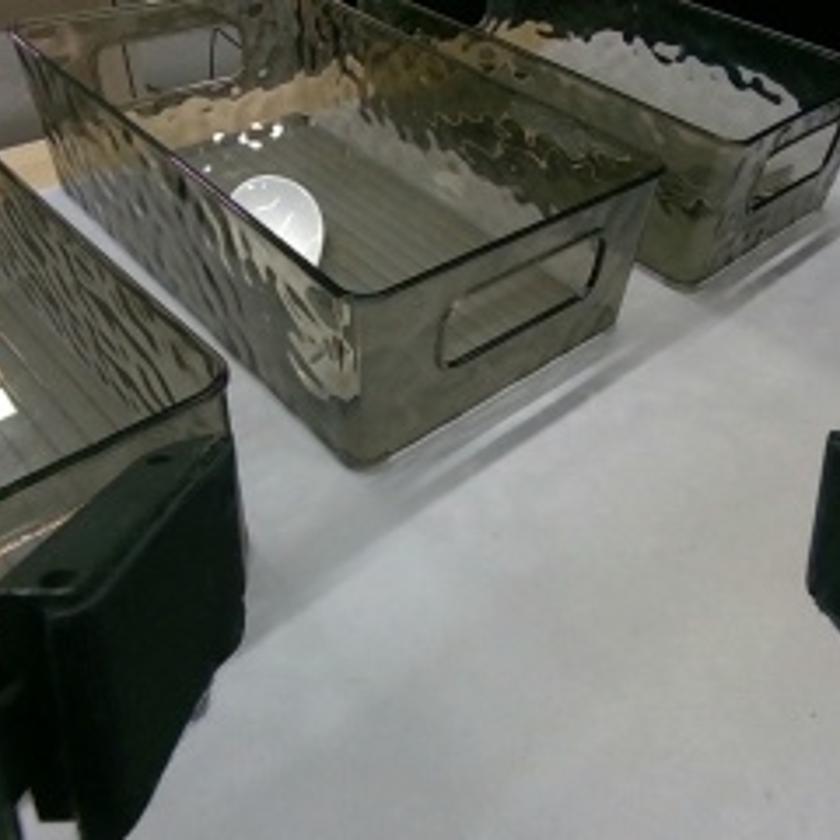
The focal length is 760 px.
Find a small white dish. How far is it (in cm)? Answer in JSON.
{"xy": [271, 197], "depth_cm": 34.8}
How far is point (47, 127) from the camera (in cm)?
35.9
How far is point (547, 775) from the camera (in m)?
0.201
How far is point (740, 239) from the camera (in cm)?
38.0
